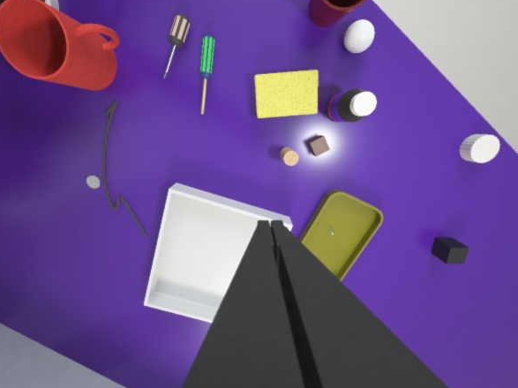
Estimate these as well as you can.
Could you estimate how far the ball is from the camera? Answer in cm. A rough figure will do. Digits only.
36
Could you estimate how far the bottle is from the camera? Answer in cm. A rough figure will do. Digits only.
33
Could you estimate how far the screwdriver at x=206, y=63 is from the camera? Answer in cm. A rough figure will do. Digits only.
39
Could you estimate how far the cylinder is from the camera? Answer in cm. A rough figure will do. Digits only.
39
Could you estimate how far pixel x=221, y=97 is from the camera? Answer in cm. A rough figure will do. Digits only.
42
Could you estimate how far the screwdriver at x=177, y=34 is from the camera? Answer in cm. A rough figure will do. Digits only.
38
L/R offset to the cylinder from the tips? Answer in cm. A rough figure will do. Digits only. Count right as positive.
+6
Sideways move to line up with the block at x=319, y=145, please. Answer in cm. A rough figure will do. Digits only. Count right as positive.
+11
